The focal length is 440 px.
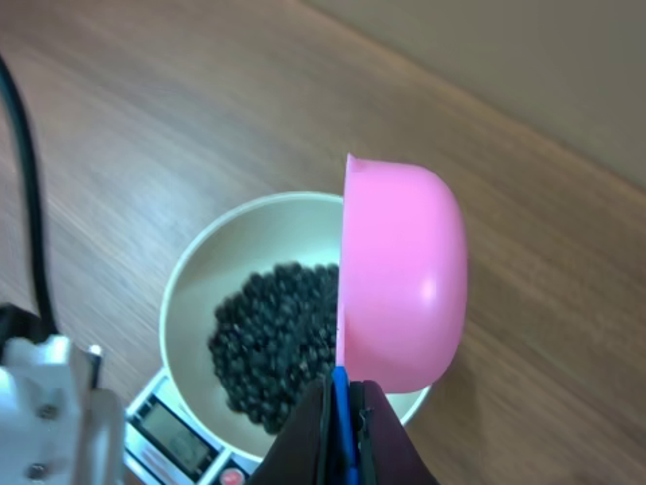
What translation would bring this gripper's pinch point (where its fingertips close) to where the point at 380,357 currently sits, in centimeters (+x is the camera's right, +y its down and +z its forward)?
(1.1, -0.4, 2.1)

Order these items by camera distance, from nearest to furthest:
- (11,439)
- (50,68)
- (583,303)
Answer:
(11,439)
(583,303)
(50,68)

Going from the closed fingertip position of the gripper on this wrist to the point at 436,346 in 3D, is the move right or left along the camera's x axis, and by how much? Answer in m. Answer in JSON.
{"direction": "right", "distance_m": 0.026}

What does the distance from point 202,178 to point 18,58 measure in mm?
268

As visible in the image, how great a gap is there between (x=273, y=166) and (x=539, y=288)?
273mm

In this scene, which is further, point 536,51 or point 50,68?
point 50,68

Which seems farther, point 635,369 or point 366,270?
point 635,369

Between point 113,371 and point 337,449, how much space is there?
0.322 metres

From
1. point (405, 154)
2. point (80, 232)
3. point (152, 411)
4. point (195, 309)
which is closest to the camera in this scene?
point (195, 309)

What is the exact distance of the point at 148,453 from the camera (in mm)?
305

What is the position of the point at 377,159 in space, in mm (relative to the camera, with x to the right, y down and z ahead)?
(56, -84, 439)

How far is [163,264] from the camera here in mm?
386

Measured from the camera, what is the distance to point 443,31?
45.5 centimetres

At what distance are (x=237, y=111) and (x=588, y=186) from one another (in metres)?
0.371

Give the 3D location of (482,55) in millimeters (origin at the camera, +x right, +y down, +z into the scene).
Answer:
(167, -195, 445)

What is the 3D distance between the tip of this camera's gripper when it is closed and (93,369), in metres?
0.138

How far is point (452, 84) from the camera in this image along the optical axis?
1.594 ft

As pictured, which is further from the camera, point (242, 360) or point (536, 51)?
point (536, 51)

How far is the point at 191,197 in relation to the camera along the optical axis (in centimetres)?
41.7

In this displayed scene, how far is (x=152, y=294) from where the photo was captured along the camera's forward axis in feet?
1.228

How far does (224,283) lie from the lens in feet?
1.028

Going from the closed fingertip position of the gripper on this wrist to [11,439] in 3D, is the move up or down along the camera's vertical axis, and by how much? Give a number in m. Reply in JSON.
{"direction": "down", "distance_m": 0.034}

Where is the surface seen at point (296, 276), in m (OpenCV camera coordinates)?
(-0.019, 0.026, 0.328)

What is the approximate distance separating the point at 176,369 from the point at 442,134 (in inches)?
13.59

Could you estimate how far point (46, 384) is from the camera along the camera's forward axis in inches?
6.59

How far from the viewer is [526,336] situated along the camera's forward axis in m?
0.360

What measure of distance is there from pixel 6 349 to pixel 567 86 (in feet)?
1.563
